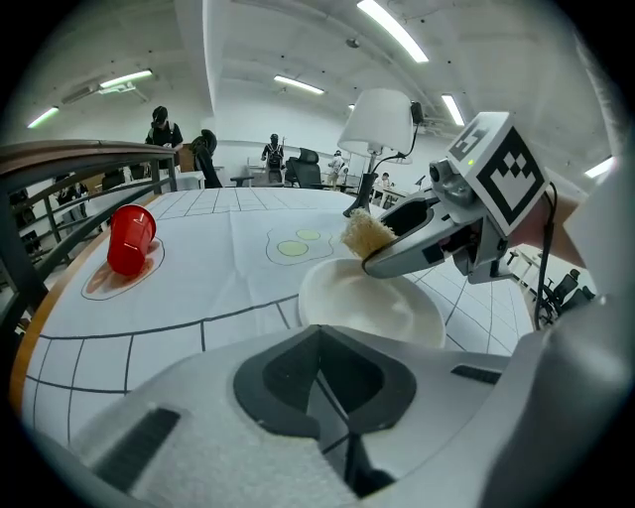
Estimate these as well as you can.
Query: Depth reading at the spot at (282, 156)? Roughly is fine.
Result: 3.0 meters
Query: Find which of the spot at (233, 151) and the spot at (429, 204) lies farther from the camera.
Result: the spot at (233, 151)
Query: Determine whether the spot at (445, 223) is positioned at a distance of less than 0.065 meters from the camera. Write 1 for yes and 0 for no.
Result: 0
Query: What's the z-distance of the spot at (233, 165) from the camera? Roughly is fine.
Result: 3.6 meters
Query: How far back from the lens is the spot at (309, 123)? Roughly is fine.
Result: 3.9 meters
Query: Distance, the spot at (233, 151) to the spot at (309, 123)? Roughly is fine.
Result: 2.5 meters
